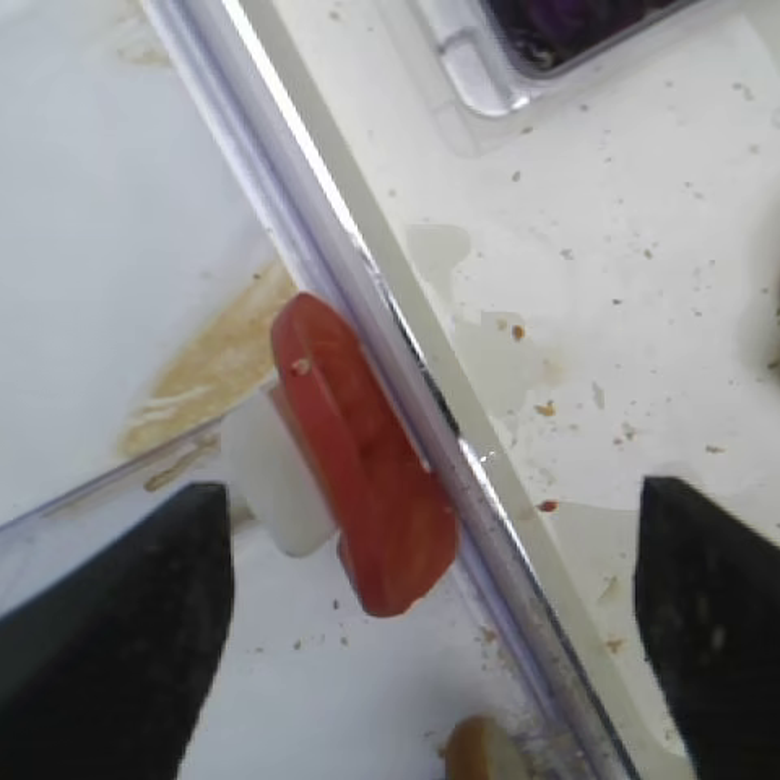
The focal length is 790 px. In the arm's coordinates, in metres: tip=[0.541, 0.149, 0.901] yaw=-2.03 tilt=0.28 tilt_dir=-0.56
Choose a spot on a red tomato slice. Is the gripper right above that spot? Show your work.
Red tomato slice: pixel (394, 515)
Where the gripper would land: (419, 414)
Offset right in the picture ≈ -0.008 m
Offset up in the picture ≈ -0.023 m
Picture right, in the arm's axes = (cos(yaw), sin(yaw)) = (cos(-2.03), sin(-2.03)) = (-0.443, -0.896)
Picture up, in the arm's axes = (-sin(yaw), cos(yaw)) = (0.896, -0.443)
Move = offset right × picture right + offset up × picture up = -0.008 × (-0.443, -0.896) + (-0.023) × (0.896, -0.443) = (-0.017, 0.017) m
Goal = tip + move = (0.541, 0.149) + (-0.017, 0.017) = (0.524, 0.166) m
Distance to move = √((-0.017)² + 0.017²) = 0.024 m
Lined up (within 0.02 m)? 0.024 ≥ 0.02, so no
